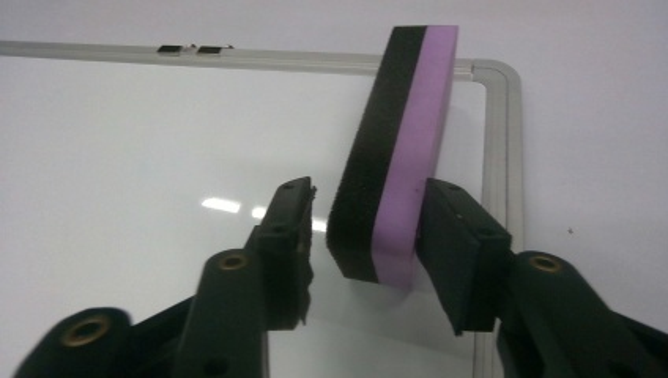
Input: How far off is pixel column 122, row 205 from whoever took this picture (cm)?
Output: about 18.8 cm
Input: What's the depth to the block eraser at column 394, row 148 (cm)?
Output: about 12.1 cm
Input: What's the range from the camera to pixel column 517, row 213 (cm)?
Output: about 15.0 cm
Input: pixel column 591, row 276 further from lens than pixel column 541, row 285
True or false?
Output: true
Input: Depth comparison between pixel column 19, row 181 and pixel column 662, row 175: which is farther?
Output: pixel column 19, row 181
Input: How much distance separates the camera from pixel column 572, row 71 (cm)?
Output: about 19.5 cm
Input: How long would a straight line from pixel column 19, row 181 to the block eraser at column 394, row 148 be (cm)?
Output: about 23.4 cm
